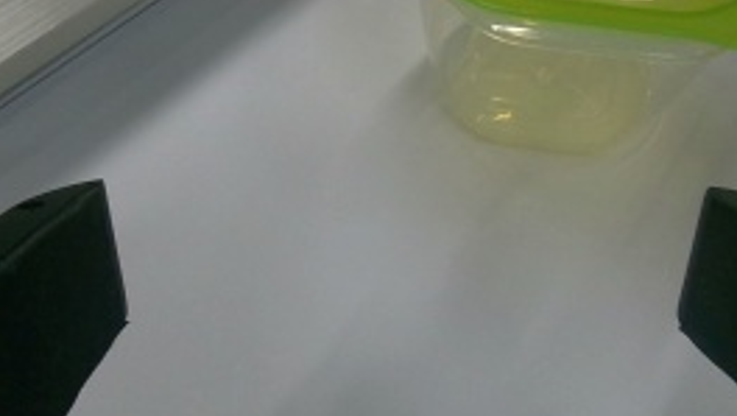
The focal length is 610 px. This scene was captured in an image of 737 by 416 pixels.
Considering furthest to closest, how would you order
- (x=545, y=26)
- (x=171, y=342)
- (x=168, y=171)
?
(x=168, y=171), (x=171, y=342), (x=545, y=26)

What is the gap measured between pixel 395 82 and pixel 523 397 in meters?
0.111

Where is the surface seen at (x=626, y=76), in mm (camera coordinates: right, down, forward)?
(87, -44, 206)

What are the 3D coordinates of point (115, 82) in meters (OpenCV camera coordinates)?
(-0.087, -0.043, 0.208)

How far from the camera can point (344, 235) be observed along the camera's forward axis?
0.172m

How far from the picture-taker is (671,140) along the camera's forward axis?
190 millimetres

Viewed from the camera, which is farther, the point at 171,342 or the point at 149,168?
the point at 149,168

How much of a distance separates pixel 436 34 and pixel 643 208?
9.4 centimetres

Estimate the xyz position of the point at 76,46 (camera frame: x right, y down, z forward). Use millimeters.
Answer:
(-102, -56, 211)

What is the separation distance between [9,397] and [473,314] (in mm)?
112

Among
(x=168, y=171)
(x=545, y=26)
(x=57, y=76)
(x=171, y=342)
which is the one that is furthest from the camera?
(x=57, y=76)

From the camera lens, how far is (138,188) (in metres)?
0.182

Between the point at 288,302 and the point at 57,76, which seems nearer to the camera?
the point at 288,302

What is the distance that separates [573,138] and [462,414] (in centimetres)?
9.6

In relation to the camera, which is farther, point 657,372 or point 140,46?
point 140,46

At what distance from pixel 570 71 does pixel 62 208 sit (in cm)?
17.4

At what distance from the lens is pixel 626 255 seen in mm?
167

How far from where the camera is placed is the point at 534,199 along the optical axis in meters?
0.178

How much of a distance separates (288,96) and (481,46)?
0.070 meters

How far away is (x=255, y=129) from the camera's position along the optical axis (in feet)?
0.640

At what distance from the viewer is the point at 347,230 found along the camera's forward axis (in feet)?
0.567

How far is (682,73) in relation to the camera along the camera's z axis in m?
0.206

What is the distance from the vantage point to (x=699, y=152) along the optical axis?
0.187 metres
